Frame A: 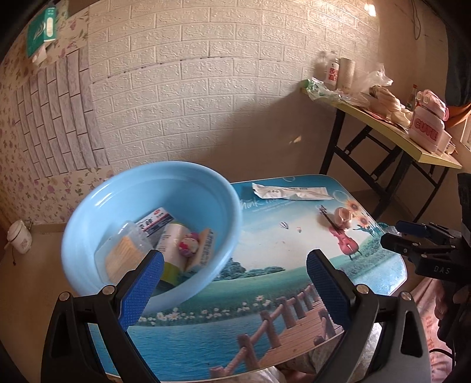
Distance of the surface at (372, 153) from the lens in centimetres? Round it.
92
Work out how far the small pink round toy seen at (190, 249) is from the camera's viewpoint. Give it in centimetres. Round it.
22
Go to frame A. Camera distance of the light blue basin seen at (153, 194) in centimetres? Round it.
30
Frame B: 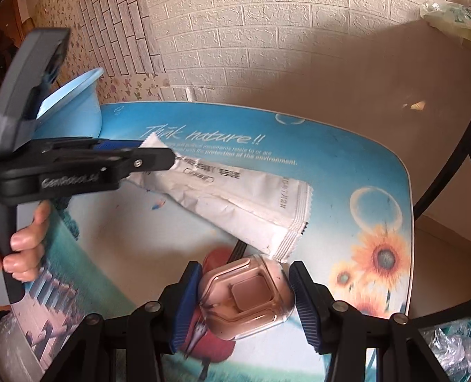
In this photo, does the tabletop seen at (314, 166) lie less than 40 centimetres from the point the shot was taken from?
Yep.
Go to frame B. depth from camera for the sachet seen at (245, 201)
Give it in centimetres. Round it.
14
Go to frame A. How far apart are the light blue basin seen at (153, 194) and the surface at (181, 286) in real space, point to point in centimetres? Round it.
21
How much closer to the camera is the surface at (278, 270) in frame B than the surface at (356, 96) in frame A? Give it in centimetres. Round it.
36
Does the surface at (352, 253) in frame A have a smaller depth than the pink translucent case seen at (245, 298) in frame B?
Nope.
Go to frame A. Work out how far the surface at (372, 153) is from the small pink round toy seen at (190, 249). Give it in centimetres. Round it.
126
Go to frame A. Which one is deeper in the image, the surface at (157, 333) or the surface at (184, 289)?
surface at (157, 333)
